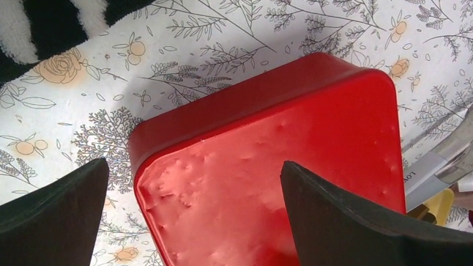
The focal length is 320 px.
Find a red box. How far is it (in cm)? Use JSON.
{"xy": [310, 113], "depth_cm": 19.6}
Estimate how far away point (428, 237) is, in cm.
6.1
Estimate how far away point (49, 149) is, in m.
0.23
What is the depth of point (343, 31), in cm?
25.0
